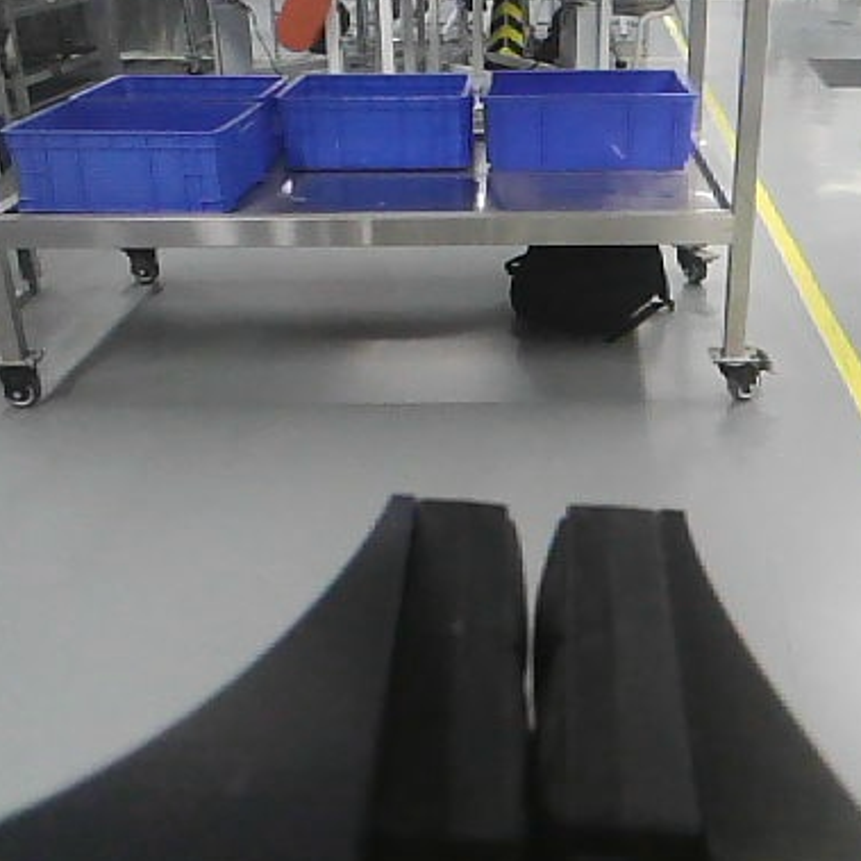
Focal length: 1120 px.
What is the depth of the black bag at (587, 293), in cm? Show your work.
Actual size ~ 36.5 cm
Endpoints: (510, 293), (669, 293)
Size in the image = 669 - 510 = 159 px
Depth = focal length * actual size / size in the image = 1120 * 36.5 / 159 = 257.1 cm
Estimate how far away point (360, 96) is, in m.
2.41
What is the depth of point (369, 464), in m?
2.01
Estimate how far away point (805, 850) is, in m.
0.07
